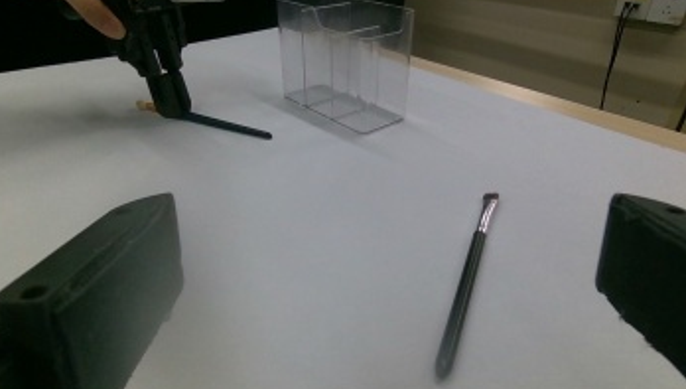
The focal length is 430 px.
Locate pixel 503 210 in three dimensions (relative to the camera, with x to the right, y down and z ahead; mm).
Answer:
(107, 10, 284)

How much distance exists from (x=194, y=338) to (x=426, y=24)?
1669mm

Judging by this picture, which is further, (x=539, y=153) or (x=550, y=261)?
(x=539, y=153)

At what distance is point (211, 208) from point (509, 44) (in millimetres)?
1456

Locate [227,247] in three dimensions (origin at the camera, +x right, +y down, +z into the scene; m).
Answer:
(-0.067, 0.031, 0.253)

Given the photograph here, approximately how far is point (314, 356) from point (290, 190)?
137 millimetres

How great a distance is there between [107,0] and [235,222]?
221 millimetres

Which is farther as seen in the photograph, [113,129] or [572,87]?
[572,87]

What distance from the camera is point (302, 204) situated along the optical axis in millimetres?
290

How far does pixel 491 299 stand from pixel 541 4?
1425 mm

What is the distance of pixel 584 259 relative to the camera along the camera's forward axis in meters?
0.24

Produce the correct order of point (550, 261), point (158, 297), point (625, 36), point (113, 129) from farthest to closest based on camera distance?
1. point (625, 36)
2. point (113, 129)
3. point (550, 261)
4. point (158, 297)

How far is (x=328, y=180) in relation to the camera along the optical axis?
31.6 cm

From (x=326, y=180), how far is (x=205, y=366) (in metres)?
0.16

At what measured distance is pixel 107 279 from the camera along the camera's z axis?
0.06 m

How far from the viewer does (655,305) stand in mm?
73

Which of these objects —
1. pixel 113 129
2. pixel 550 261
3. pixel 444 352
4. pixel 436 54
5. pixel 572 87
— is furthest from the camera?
pixel 436 54

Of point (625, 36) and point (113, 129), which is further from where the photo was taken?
point (625, 36)

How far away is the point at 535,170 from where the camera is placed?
0.33 metres

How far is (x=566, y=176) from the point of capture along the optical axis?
319mm

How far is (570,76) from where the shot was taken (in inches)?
53.98

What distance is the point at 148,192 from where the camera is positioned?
30.2cm

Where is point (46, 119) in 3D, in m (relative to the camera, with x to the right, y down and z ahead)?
(-0.281, -0.071, 0.404)
